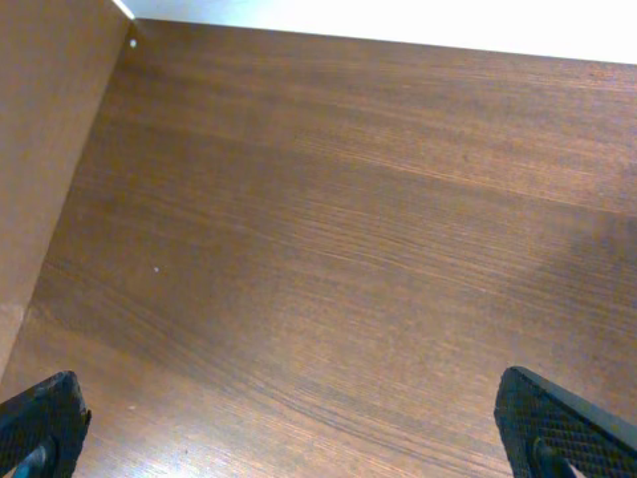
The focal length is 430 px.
How far from the camera would you say the spot at pixel 601,162 is (inches)? Just the number. 16.4
I need to know if the spot at pixel 234,79 is closer than 9.5 inches to the camera. Write 1 for yes and 0 for no. 0
Distance between the spot at pixel 218,397 and the spot at pixel 35,32 please
I need it in inches. Just the number. 17.9
Is the spot at pixel 35,32 more remote from the camera than the spot at pixel 558,347? Write 1 for yes and 0 for no. 1
depth from camera for the spot at pixel 362,410
I need it in inches. Just the number. 16.6
Camera-to-spot at pixel 499,20 range (inches)? Just the number. 16.4
